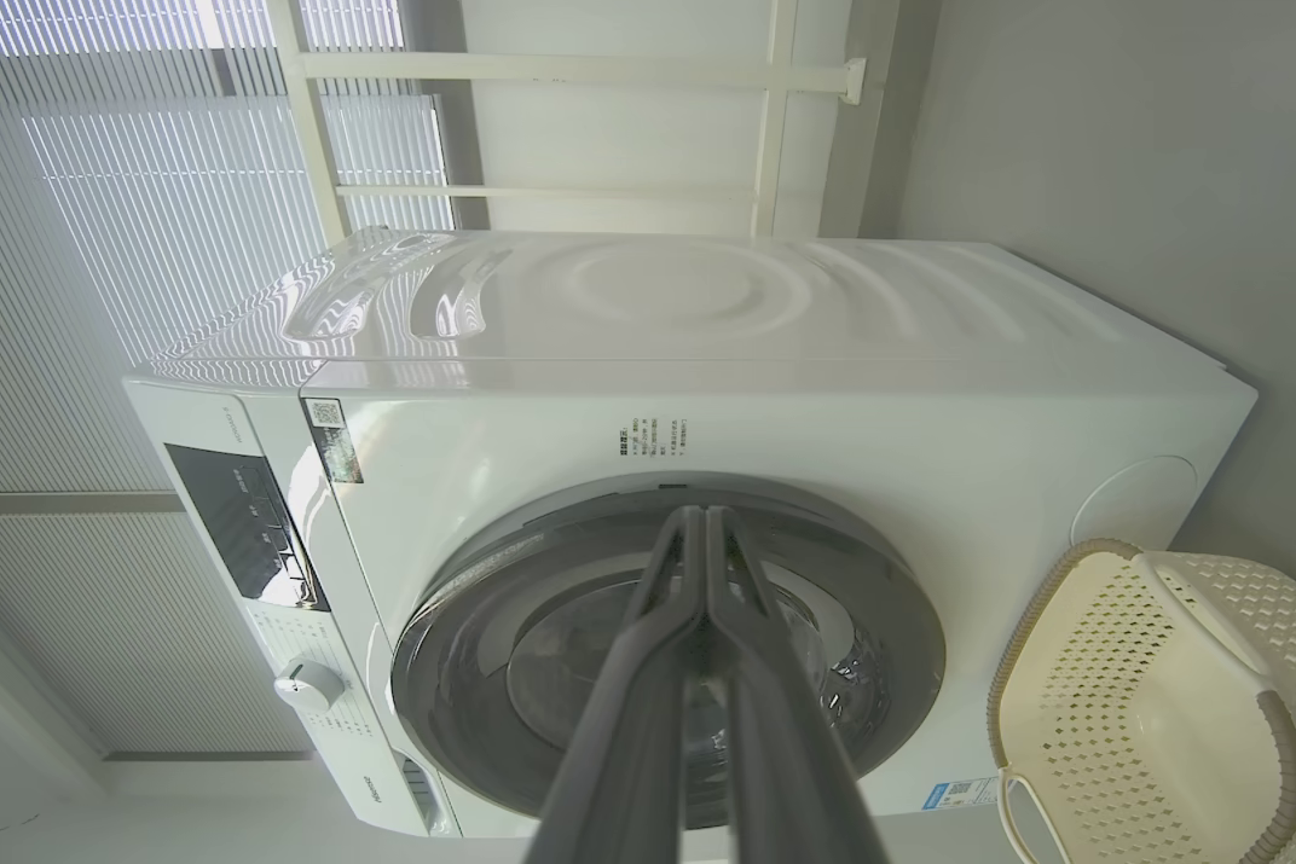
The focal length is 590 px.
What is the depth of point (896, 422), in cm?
42.4
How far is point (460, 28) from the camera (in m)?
1.061
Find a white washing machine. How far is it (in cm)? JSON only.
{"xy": [439, 427], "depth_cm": 40.2}
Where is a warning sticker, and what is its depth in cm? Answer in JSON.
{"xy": [654, 436], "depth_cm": 41.9}
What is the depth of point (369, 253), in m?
0.662
